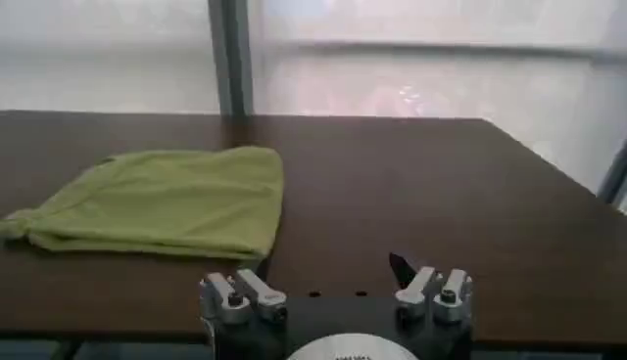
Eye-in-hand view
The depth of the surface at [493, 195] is 0.478 m.
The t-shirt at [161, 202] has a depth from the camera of 0.422 m.
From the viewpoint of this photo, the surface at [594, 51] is 0.883 m away.
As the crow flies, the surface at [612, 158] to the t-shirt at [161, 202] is 1.343 m.
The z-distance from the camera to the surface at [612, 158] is 1.042 m.
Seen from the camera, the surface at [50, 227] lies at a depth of 0.352 m.
